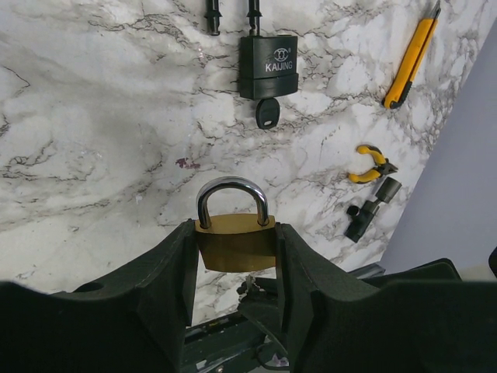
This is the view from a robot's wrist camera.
### gripper aperture needed for the brass padlock near [237, 242]? (Unit: centimetres) Digits only.
3.6

### how far away is the yellow utility knife near [418, 46] from the camera in this shot
(Unit: centimetres) Digits only.
40.8

